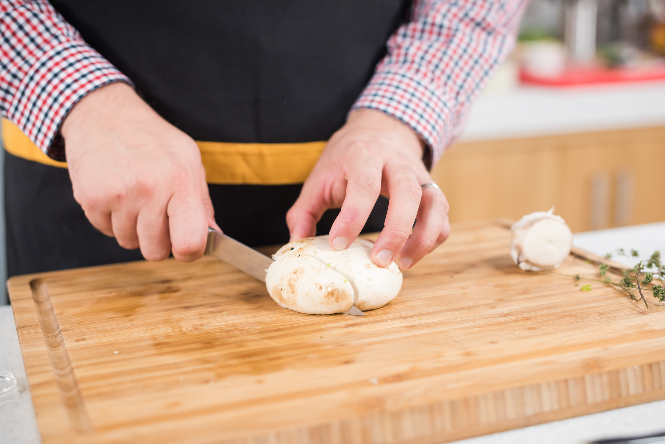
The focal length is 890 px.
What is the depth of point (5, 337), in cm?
53.6
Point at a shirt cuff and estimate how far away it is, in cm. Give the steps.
Pixel: (58, 91)
Endpoints: (24, 132), (93, 50)
Size in the image = sqrt((93 - 24)**2 + (132 - 50)**2) = 107 px
Real size ~ 6.8 cm
Depth = focal length * real size / size in the image = 890 * 6.8 / 107 = 56.6 cm
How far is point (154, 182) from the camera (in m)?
0.53
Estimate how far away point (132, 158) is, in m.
0.53
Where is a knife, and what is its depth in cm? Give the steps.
Pixel: (245, 258)
Endpoints: (208, 239), (364, 315)
Size in the image = sqrt((364 - 208)**2 + (315 - 239)**2) = 174 px
Real size ~ 10.9 cm
Depth = focal length * real size / size in the image = 890 * 10.9 / 174 = 55.8 cm
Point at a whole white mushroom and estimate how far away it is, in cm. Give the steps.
Pixel: (330, 277)
Endpoints: (267, 274), (401, 281)
Size in the image = sqrt((401 - 267)**2 + (281 - 274)**2) = 134 px
Real size ~ 7.9 cm
Depth = focal length * real size / size in the image = 890 * 7.9 / 134 = 52.5 cm
